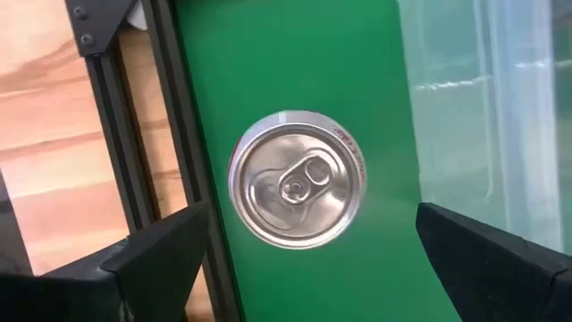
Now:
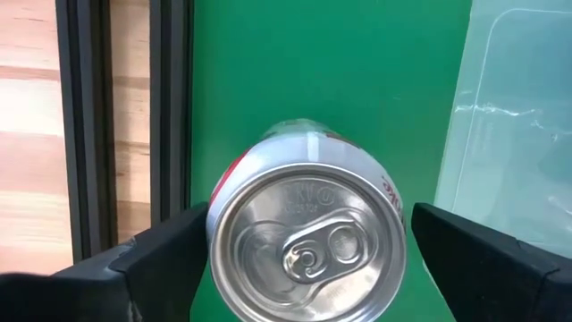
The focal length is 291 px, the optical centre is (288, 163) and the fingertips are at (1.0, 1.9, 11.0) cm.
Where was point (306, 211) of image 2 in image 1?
[287, 157]
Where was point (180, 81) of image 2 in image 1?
[190, 112]
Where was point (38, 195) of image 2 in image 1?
[104, 231]
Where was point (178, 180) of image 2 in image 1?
[206, 190]
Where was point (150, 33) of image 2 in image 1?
[160, 80]
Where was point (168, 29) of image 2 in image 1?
[172, 75]
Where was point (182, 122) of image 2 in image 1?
[199, 144]
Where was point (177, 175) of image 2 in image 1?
[205, 187]
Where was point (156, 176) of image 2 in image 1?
[189, 192]
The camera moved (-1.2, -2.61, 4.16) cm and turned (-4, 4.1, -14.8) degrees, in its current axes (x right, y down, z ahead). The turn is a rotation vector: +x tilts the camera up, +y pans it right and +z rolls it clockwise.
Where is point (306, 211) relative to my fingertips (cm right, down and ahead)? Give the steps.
Same point in image 1: (287, 157)
Lens distortion: small
With the camera's turn undone = (287, 157) rotated by (4, -4.1, 14.8) degrees = (271, 134)
Parallax in y = 134 − 211 = -77 px
Pixels from centre = 134 − 163 = -29 px
Depth = (focal length × move down − pixels from centre × move ahead) / parallax = (291 × (-2.61) − (-29) × 4.16) / (-77) = (-759.51 − (-120.64)) / (-77) = -638.87 / (-77) = 8.3 cm
Right of the camera = (x − centre x) × depth / focal length = (306 − 288) × 8.3 / 291 = 0.5 cm
Down from the camera = (y − centre y) × depth / focal length = (211 − 163) × 8.3 / 291 = 1.4 cm
From the fingertips = (right, down, depth) − fingertips = (0.5, 1.4, 8.3) − (1.0, 1.9, 11.0) = (-0.5, -0.5, -2.7) cm
If I closed now, would that point be between the fingertips? maybe
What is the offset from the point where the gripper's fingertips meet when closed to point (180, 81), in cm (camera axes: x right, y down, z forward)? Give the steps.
Same point in image 1: (190, 112)
Lens distortion: small
With the camera's turn undone = (190, 112) rotated by (4, -4.1, 14.8) degrees = (184, 62)
Parallax in y = 62 − 81 = -19 px
Pixels from centre = 62 − 163 = -101 px
Depth = (focal length × move down − pixels from centre × move ahead) / parallax = (291 × (-2.61) − (-101) × 4.16) / (-19) = (-759.51 − (-420.16)) / (-19) = -339.35 / (-19) = 17.9 cm
Right of the camera = (x − centre x) × depth / focal length = (180 − 288) × 17.9 / 291 = -6.6 cm
Down from the camera = (y − centre y) × depth / focal length = (81 − 163) × 17.9 / 291 = -5.0 cm
From the fingertips = (right, down, depth) − fingertips = (-6.6, -5.0, 17.9) − (1.0, 1.9, 11.0) = (-7.6, -6.9, 6.9) cm
If I closed now, would that point be between the fingertips? no
